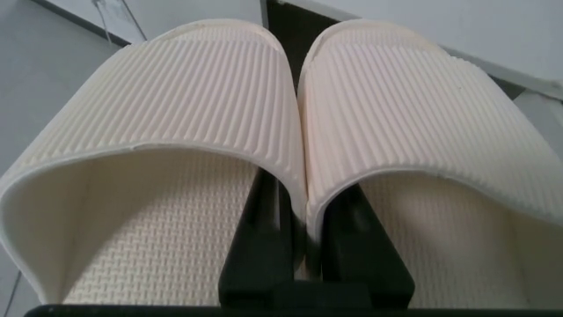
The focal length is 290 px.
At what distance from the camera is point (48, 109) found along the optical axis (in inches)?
48.72
